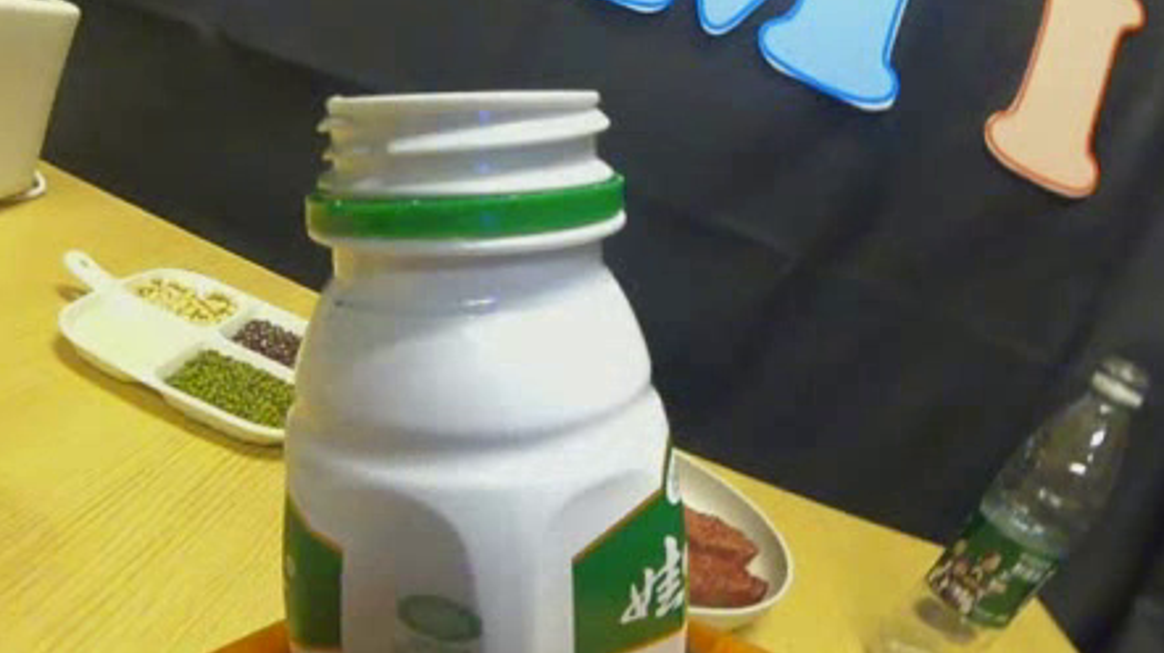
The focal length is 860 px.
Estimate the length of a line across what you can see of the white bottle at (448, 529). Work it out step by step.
Physical size ~ 5.1 cm
Edges: (285, 529), (680, 529)
Size in pixels = 680 - 285 = 395 px
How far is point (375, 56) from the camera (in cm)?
81.2
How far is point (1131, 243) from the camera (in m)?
0.780
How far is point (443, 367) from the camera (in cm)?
9.6
